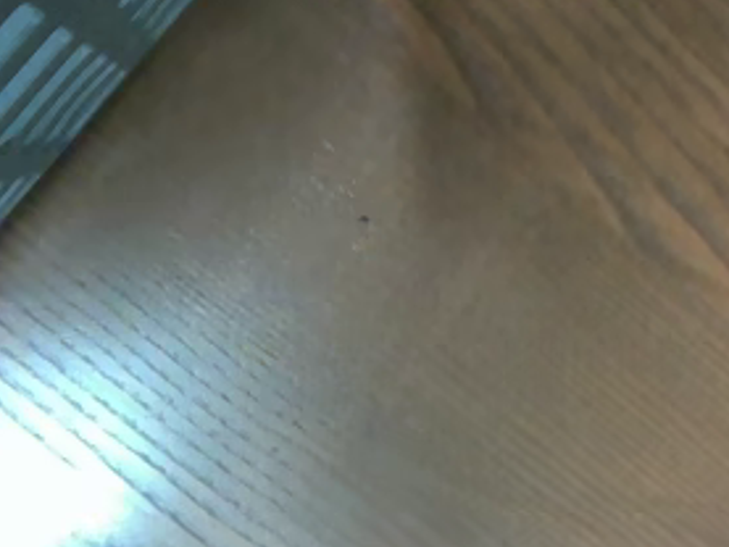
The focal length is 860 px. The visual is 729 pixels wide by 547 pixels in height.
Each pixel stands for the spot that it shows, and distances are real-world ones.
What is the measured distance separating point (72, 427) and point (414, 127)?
0.152m

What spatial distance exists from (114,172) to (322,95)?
71 mm

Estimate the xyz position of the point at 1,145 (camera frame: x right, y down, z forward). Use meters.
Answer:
(-0.083, -0.029, 0.216)

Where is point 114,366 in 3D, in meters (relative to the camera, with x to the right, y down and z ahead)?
(-0.081, 0.031, 0.299)

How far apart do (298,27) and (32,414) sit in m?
0.154

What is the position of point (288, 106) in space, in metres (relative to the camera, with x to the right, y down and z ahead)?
(-0.024, -0.056, 0.297)

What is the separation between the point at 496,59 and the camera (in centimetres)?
30.0

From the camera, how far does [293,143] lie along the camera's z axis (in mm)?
298

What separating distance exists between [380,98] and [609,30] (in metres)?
0.087

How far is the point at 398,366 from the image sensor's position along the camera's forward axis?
30.6cm

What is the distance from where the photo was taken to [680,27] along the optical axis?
304 mm

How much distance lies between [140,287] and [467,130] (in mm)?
122

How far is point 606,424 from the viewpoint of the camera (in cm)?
31.2

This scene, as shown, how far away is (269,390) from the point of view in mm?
303

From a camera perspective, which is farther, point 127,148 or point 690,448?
point 690,448

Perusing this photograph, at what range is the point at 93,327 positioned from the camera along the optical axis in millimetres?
298

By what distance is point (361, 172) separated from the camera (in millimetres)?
300

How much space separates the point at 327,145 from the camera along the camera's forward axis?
0.979ft

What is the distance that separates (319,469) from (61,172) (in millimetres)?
129
